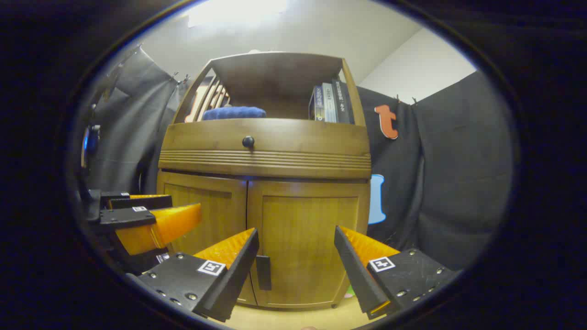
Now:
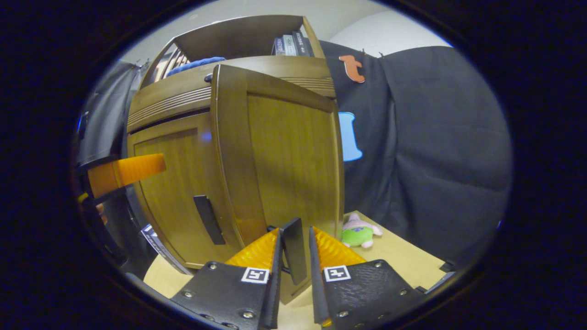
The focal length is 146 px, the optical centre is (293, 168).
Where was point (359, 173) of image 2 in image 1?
[379, 234]
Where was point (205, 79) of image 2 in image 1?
[243, 142]
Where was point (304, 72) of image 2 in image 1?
[343, 146]
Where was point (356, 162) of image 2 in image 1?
[378, 225]
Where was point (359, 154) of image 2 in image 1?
[383, 217]
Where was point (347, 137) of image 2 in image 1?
[374, 201]
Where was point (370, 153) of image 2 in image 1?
[394, 216]
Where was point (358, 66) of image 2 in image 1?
[392, 118]
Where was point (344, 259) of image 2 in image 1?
on the gripper
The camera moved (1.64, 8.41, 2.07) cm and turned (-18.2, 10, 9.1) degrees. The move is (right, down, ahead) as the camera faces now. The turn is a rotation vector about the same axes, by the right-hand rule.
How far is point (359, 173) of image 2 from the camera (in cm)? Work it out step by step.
Same point in image 1: (379, 234)
Lens distortion: too large to triangulate
Depth by eye ≈ 78.9 cm
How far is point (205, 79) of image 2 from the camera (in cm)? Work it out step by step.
Same point in image 1: (243, 142)
Lens distortion: too large to triangulate
Depth by eye ≈ 21.0 cm
